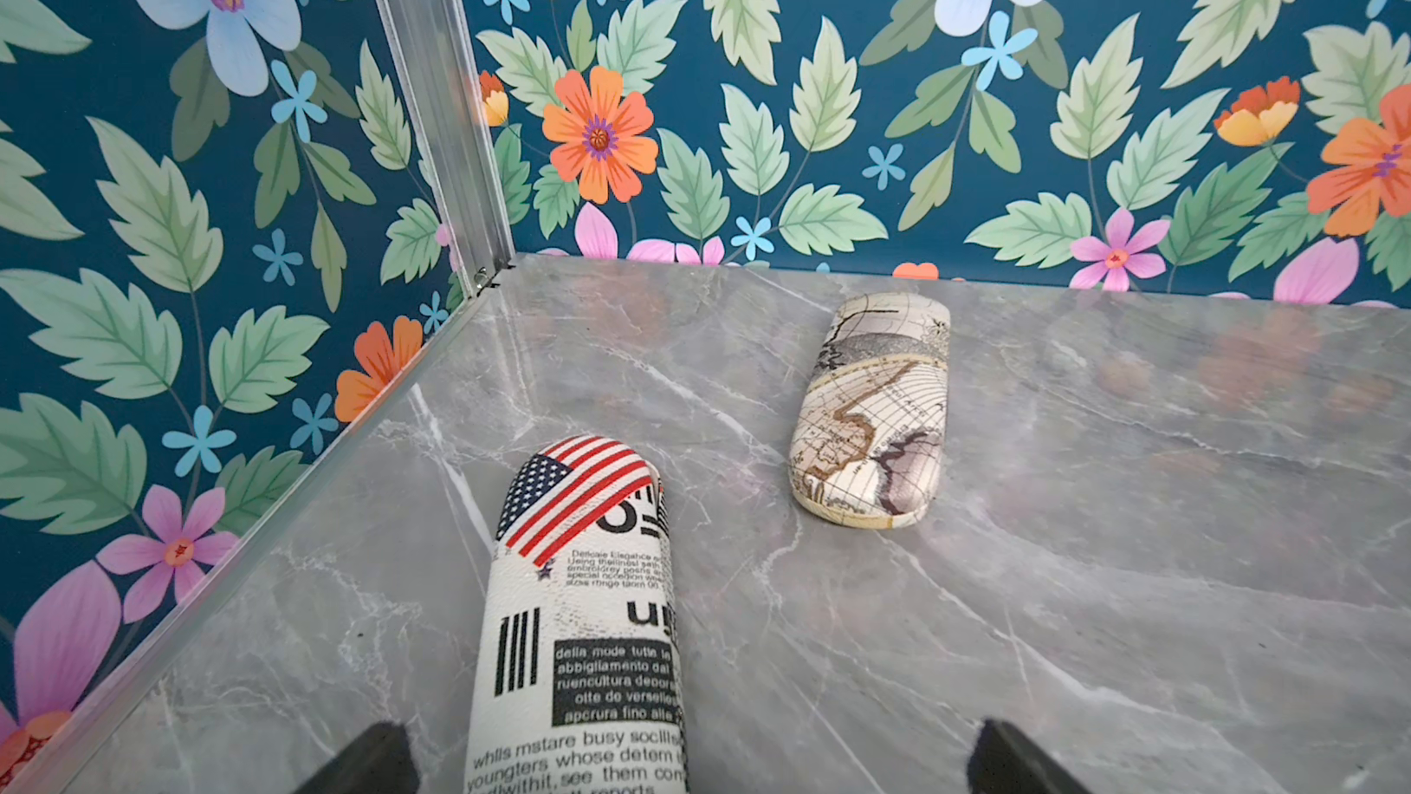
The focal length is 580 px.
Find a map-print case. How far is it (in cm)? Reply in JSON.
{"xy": [869, 437], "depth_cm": 23.5}
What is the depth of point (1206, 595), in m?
0.224
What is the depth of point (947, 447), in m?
0.289
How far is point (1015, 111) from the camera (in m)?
0.357
